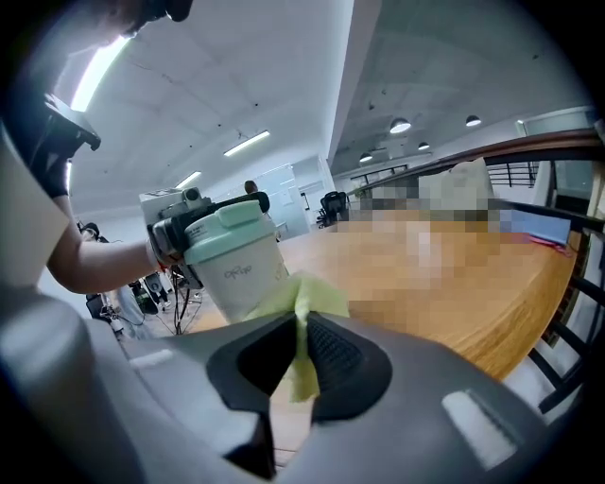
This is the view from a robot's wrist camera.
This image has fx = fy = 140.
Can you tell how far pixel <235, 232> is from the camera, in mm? 105 millimeters
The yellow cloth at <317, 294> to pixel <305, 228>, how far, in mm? 4157 millimeters
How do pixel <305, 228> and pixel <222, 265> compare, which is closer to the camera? Pixel <222, 265>
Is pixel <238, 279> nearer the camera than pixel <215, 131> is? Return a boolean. True
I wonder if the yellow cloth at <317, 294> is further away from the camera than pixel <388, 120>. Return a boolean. False
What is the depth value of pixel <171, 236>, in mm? 104 millimeters
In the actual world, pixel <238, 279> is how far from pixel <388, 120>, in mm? 5767 millimeters
